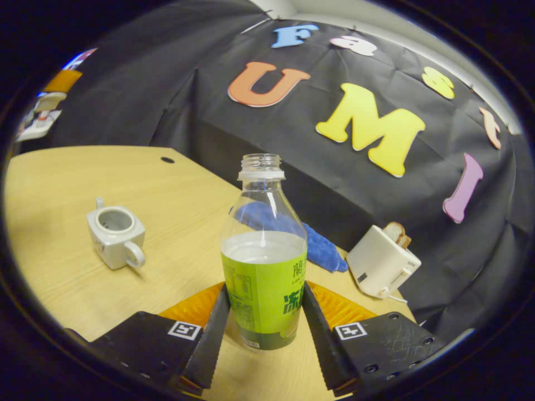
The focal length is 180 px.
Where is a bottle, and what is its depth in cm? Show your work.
Location: (263, 235)
Opposite edges: (221, 251), (306, 251)
Apparent span = 306 − 221 = 85 px
Real span ≈ 5.5 cm
Depth = focal length × real span / apparent span = 180 × 5.5 / 85 = 11.6 cm
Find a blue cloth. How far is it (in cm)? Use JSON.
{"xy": [256, 215], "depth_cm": 11.3}
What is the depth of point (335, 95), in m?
0.547
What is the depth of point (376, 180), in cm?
52.4
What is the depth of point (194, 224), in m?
0.317
